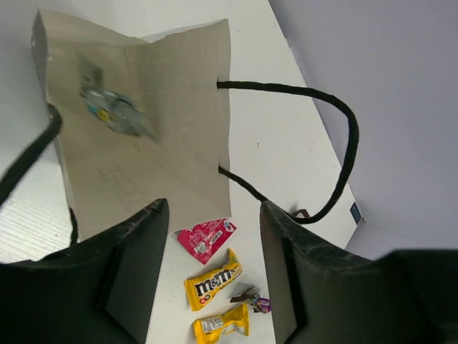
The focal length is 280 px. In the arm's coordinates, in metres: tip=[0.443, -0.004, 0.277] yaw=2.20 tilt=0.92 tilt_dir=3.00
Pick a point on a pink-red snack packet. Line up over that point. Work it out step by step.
Pink-red snack packet: at (202, 239)
Going straight down, the gripper lands at: (81, 147)
Gap right in the image ≈ 0.174 m
Gap up in the image ≈ -0.186 m
Image right, in the arm's axes = (cos(yaw), sin(yaw)) = (cos(2.20), sin(2.20)) = (-0.589, 0.808)
Image up, in the arm's axes = (-sin(yaw), cos(yaw)) = (-0.808, -0.589)
Move = gap right × image right + gap up × image up = 0.174 × (-0.589, 0.808) + (-0.186) × (-0.808, -0.589) = (0.048, 0.250) m
Goal = tip + move = (0.443, -0.004) + (0.048, 0.250) = (0.491, 0.246) m
Length of the move = √(0.048² + 0.250²) = 0.255 m
Lined up already (within 0.02 m)? 0.255 ≥ 0.02, so no
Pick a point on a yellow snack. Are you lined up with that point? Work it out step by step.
Yellow snack: at (202, 288)
Going straight down, the gripper lands at: (81, 147)
Gap right in the image ≈ 0.165 m
Gap up in the image ≈ -0.277 m
Image right, in the arm's axes = (cos(yaw), sin(yaw)) = (cos(2.20), sin(2.20)) = (-0.589, 0.808)
Image up, in the arm's axes = (-sin(yaw), cos(yaw)) = (-0.808, -0.589)
Move = gap right × image right + gap up × image up = 0.165 × (-0.589, 0.808) + (-0.277) × (-0.808, -0.589) = (0.127, 0.296) m
Goal = tip + move = (0.443, -0.004) + (0.127, 0.296) = (0.570, 0.292) m
Length of the move = √(0.127² + 0.296²) = 0.322 m
Lined up (within 0.02 m)? 0.322 ≥ 0.02, so no
